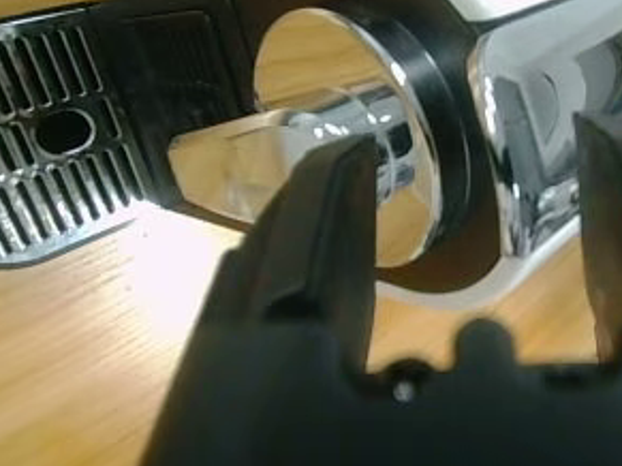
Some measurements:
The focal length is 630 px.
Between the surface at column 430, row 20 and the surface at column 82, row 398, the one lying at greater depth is the surface at column 82, row 398.
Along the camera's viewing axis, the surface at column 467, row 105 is 12.6 cm out.
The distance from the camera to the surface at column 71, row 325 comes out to 30.0 cm.
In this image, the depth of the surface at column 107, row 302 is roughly 30.7 cm.
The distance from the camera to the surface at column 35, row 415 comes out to 29.8 cm.
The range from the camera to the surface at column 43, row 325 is 29.3 cm.
